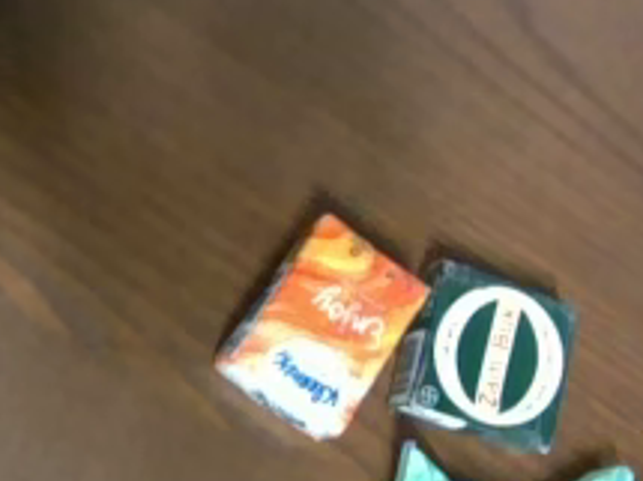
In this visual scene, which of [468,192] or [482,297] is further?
[468,192]

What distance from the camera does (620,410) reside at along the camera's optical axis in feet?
1.495

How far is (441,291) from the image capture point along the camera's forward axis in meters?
0.410

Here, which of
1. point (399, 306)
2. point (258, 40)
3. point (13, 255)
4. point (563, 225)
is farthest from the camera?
point (563, 225)

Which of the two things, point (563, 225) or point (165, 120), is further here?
point (563, 225)

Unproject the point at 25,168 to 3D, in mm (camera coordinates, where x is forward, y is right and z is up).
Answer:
(379, -118, 30)

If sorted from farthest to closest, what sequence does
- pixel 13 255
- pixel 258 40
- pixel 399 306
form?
pixel 258 40, pixel 399 306, pixel 13 255

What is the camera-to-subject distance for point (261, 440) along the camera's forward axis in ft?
1.281

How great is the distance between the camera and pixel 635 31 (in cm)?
50.5

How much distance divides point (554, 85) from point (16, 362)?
274 mm

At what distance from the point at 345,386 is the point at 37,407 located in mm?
118

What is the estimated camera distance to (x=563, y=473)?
437mm

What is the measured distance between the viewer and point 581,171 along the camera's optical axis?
0.476 meters

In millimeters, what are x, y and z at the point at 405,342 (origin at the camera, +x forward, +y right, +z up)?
(405, 32, -41)

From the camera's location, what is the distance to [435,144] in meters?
0.451

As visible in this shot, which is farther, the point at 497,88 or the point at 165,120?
the point at 497,88

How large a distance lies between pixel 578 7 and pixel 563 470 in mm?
213

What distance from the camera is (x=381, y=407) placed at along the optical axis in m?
0.413

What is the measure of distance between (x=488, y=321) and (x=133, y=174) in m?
0.155

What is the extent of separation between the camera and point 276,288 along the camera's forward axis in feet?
1.256

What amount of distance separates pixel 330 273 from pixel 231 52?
0.108 m

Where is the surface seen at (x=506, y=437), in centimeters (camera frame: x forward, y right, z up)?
(40.5, 7.1, -7.9)

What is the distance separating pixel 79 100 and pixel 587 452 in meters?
0.263
